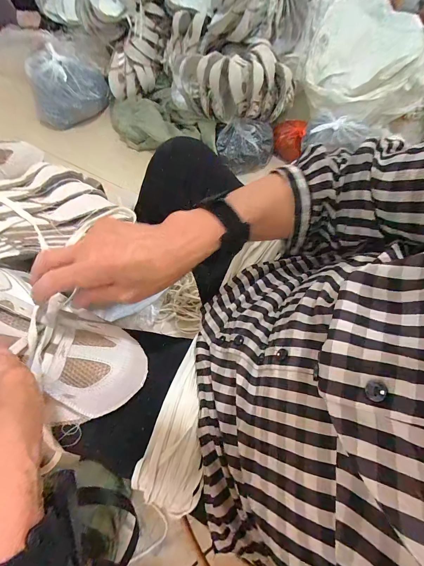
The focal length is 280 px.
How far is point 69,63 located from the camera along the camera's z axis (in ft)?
3.56

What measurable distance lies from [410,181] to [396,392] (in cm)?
17.2

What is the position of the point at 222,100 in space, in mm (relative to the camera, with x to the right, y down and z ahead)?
(35, -597, 911)

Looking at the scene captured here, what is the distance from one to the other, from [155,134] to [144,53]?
0.37 m

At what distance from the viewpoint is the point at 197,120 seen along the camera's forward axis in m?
0.97

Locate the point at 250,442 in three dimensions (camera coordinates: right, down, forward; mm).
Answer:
(34, 141, 245)

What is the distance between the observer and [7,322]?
0.903 feet

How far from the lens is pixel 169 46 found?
1095 millimetres

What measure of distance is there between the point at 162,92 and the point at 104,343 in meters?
1.25

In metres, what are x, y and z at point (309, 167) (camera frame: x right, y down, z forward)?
(0.101, -0.120, 0.289)

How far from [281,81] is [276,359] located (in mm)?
985

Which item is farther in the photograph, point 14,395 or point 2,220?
point 2,220

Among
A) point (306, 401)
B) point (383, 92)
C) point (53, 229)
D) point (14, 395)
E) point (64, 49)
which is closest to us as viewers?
point (14, 395)

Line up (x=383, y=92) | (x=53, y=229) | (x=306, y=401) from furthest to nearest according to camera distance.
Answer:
(x=383, y=92) > (x=53, y=229) > (x=306, y=401)

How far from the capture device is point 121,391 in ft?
0.93

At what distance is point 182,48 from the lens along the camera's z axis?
108.0 centimetres

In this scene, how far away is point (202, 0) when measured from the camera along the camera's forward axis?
0.92 m

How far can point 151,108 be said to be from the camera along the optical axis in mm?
1062

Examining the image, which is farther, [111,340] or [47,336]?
[111,340]

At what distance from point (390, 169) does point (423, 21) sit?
4.436ft

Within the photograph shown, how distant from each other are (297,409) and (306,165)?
0.777ft

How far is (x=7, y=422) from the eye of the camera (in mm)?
175
